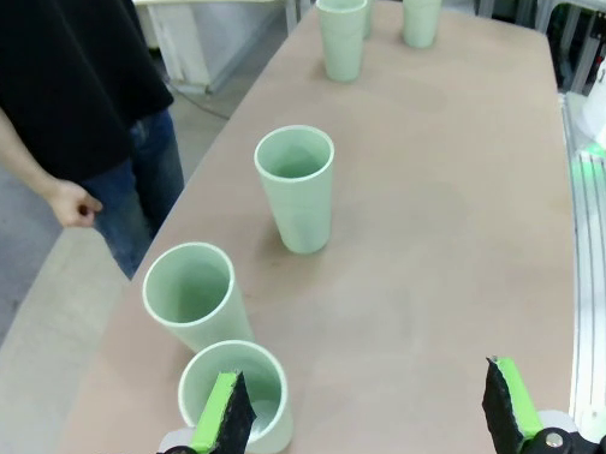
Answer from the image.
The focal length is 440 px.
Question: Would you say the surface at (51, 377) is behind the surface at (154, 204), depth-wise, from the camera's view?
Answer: yes

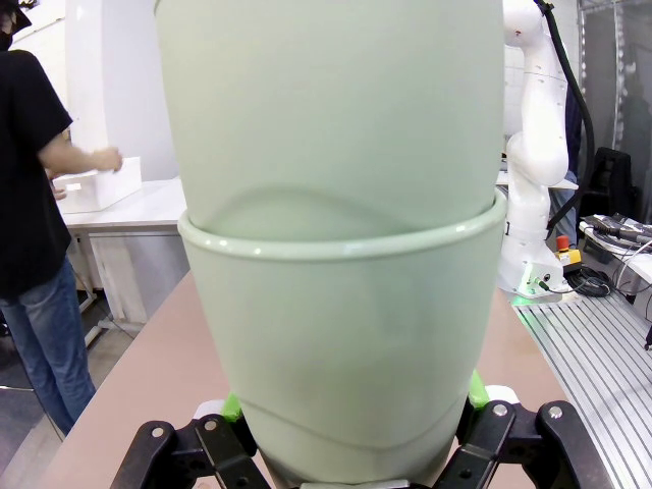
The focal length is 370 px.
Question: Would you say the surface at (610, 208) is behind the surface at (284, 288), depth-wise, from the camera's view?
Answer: yes

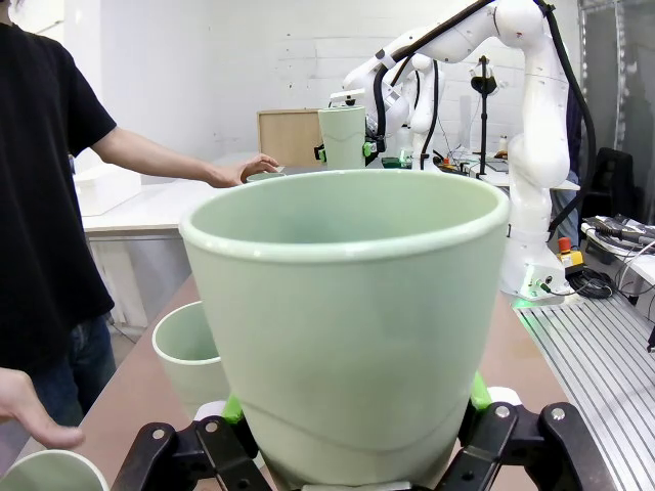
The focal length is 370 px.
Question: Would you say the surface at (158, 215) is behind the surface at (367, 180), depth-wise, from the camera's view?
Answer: yes

